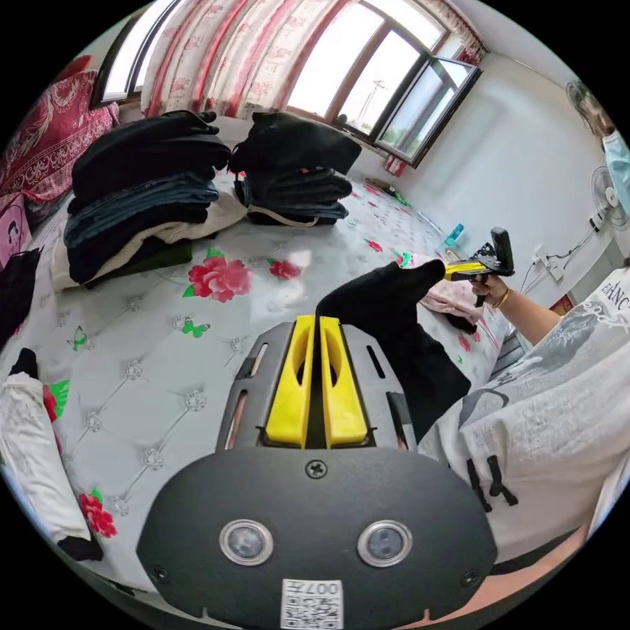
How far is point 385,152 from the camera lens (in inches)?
60.64

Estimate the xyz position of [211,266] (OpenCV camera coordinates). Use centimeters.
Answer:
(-23.4, -11.0, 40.4)

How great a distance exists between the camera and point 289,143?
0.397m

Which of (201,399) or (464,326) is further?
(464,326)

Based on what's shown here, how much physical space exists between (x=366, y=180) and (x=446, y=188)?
0.833m

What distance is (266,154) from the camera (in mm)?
410

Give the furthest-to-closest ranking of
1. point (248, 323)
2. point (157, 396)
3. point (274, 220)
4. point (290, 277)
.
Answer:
point (274, 220), point (290, 277), point (248, 323), point (157, 396)

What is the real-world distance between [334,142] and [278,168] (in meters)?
0.179

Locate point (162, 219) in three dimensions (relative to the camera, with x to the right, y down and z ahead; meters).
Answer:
(-0.317, -0.198, 0.307)

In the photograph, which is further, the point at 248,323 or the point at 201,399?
the point at 248,323

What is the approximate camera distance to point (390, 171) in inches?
66.52

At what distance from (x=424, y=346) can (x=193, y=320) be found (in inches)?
20.89

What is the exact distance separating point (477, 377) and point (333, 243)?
70.3cm

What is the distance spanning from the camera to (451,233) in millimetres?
1483

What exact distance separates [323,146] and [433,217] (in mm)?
1825

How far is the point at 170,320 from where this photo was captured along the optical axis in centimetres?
30.0

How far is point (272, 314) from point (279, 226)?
1.171ft

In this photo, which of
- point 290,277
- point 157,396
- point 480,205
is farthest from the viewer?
point 480,205

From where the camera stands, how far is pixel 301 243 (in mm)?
581

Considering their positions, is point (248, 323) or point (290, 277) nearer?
point (248, 323)

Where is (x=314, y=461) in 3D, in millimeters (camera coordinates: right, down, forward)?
(0, 43, 48)

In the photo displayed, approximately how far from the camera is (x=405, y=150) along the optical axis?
1.394 m

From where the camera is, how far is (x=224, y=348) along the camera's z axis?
31.4 cm
